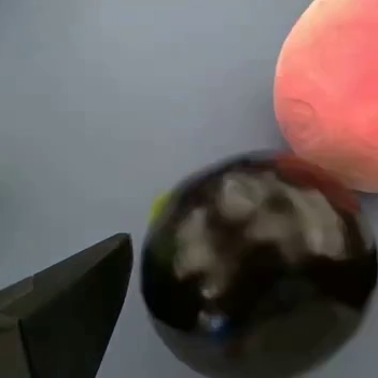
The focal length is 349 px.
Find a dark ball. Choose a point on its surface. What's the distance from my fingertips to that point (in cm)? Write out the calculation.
Where the fingertips would meet: pixel (258, 244), depth ≈ 10.9 cm
Dark ball: pixel (257, 258), depth ≈ 7.9 cm
Ahead = object depth − fingertip depth = 7.9 − 10.9 = -3.0 cm
Right of the fingertips ≈ -0.3 cm
Down from the fingertips ≈ -0.2 cm
Distance = √(ahead² + right² + down²) = √((-3.0)² + (-0.3)² + (-0.2)²) = 3.0 cm
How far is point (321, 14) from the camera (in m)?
0.10
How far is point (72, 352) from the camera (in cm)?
7.3
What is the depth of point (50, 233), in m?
0.13
